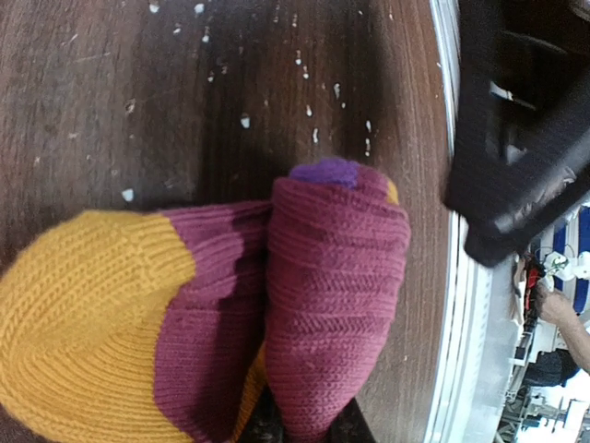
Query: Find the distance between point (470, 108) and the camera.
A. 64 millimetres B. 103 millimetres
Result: A
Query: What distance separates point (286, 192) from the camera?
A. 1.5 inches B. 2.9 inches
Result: B
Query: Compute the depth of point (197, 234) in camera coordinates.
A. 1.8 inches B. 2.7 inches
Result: B
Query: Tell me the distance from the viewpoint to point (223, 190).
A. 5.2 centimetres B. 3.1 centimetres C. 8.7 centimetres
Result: C
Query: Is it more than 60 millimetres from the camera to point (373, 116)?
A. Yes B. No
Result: A
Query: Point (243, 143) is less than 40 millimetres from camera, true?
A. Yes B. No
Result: B
